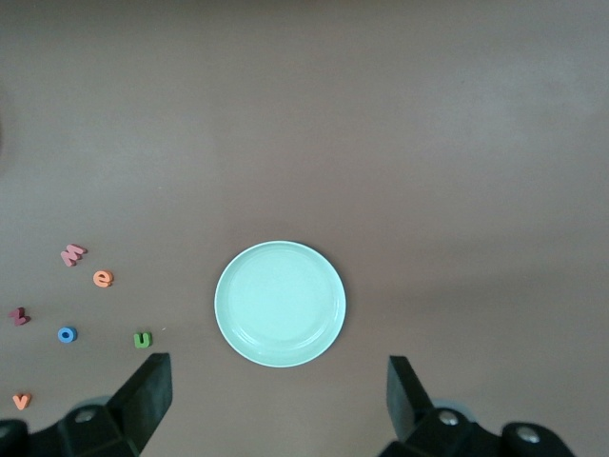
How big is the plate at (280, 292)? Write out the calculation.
Physical size: about 19.6 cm
Edges: (215, 304), (344, 304)
Size in the image = 344 - 215 = 129 px
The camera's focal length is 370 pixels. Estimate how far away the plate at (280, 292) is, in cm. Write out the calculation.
Depth = focal length * physical size / size in the image = 370 * 19.6 / 129 = 56.2 cm
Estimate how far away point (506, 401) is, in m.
0.599
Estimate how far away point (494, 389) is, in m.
0.597
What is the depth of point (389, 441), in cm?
60.9
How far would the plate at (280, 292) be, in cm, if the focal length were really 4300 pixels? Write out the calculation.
Depth = focal length * physical size / size in the image = 4300 * 19.6 / 129 = 653.3 cm
